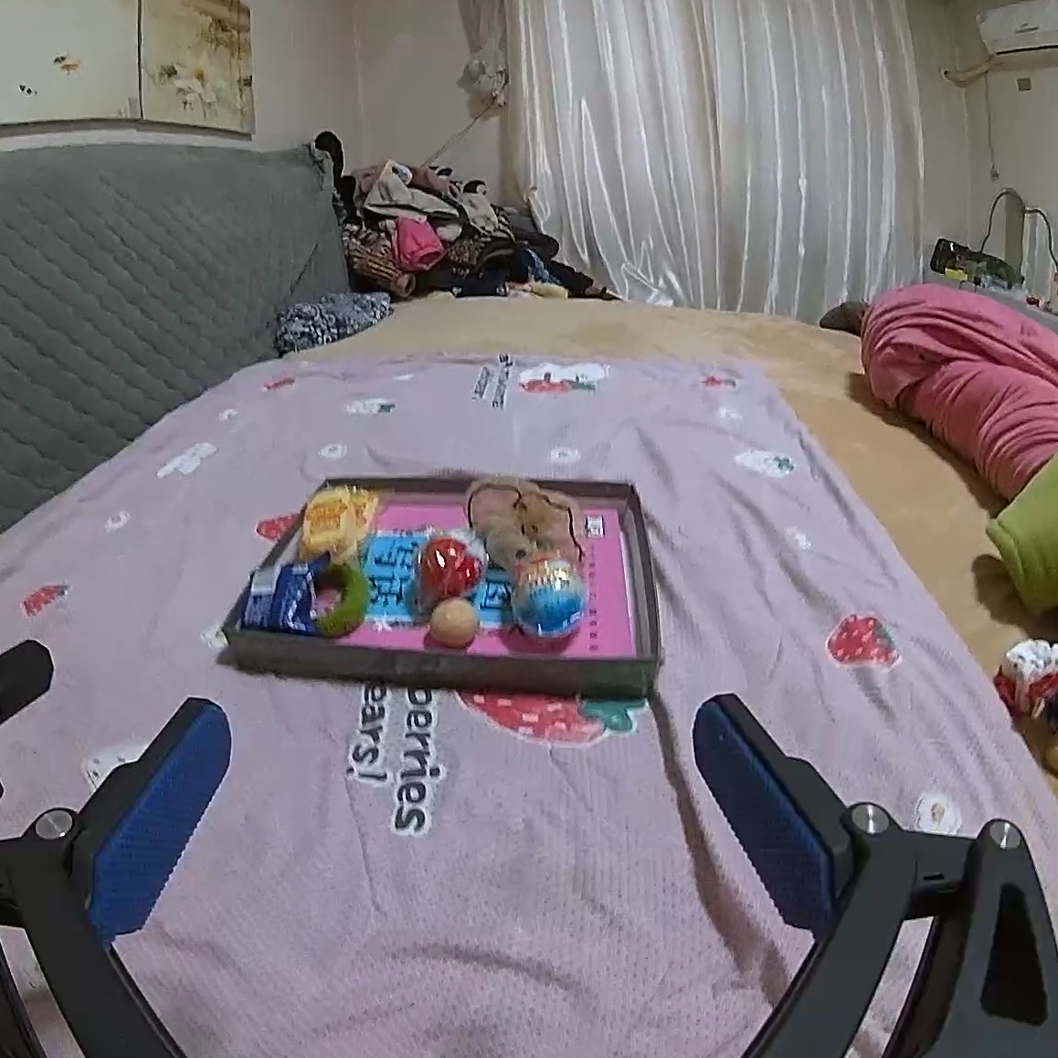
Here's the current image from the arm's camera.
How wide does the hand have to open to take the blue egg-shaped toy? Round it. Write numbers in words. Five centimetres
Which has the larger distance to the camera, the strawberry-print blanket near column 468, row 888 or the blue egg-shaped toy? The blue egg-shaped toy
